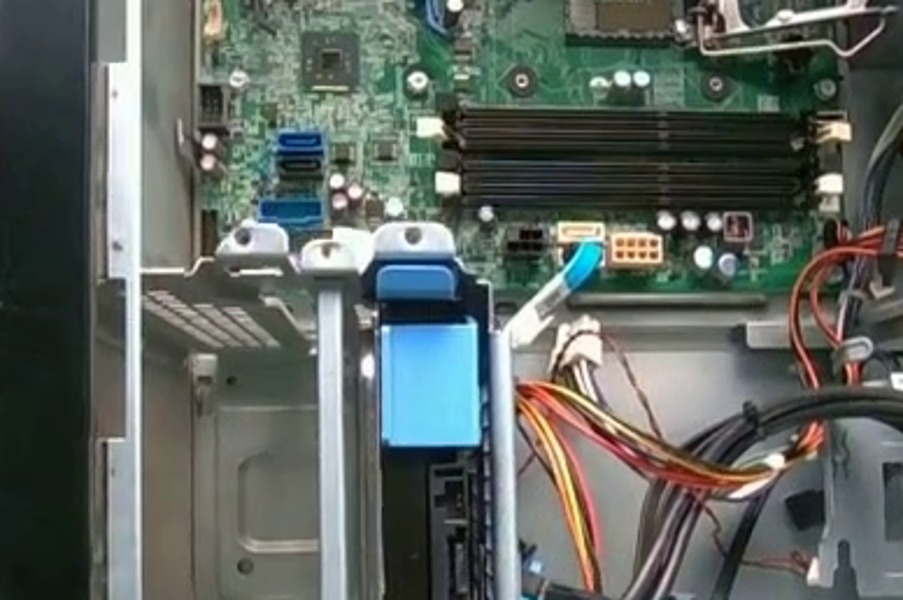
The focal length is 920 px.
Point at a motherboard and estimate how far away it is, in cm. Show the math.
Pixel: (448, 36)
Edge pixels: (201, 67), (836, 67)
Size in pixels = 836 - 201 = 635 px
Real size: about 24.4 cm
Distance = focal length * real size / size in pixels = 920 * 24.4 / 635 = 35.4 cm
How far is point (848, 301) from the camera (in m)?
0.34
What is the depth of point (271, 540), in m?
0.35
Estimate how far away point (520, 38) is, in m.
0.35
